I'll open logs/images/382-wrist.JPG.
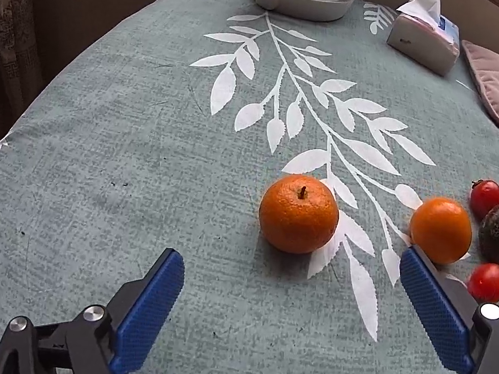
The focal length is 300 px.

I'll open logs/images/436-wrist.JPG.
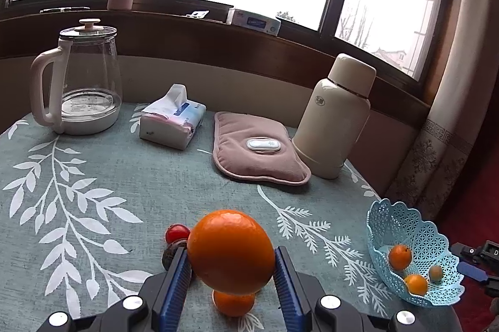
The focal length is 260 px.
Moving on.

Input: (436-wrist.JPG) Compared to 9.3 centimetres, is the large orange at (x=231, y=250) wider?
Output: no
